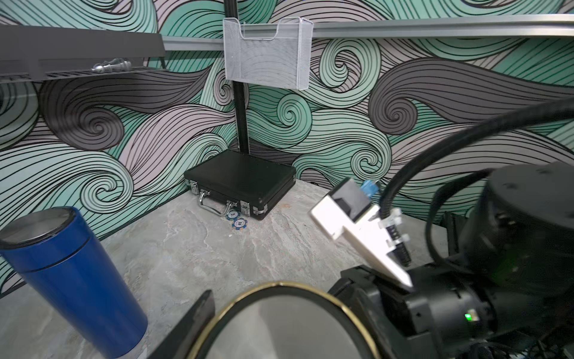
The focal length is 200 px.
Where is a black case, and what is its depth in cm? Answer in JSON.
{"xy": [246, 180], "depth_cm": 58.8}
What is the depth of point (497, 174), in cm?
13.9
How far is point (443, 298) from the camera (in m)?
0.151
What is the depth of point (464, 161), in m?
0.497
